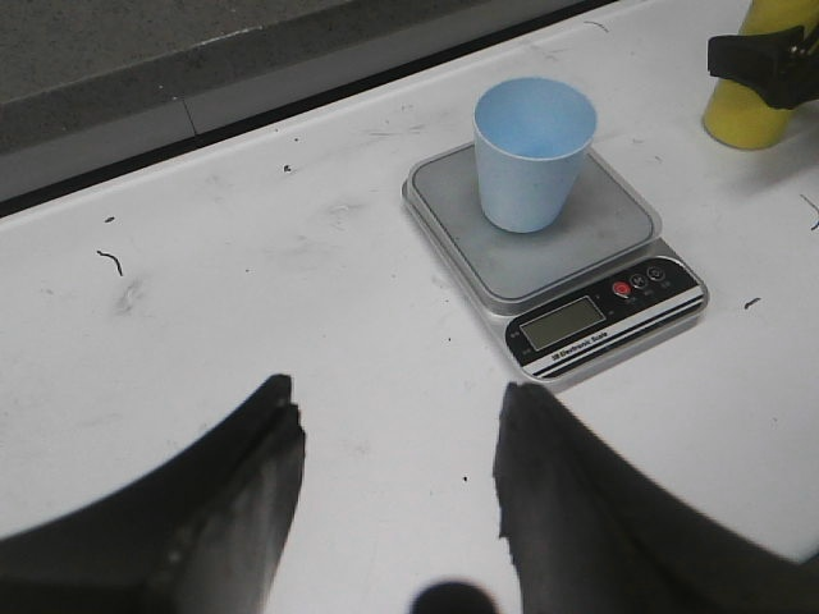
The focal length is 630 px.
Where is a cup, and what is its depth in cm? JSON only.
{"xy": [535, 124], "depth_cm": 42.4}
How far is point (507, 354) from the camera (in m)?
0.406
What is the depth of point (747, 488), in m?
0.368
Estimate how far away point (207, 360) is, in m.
0.431
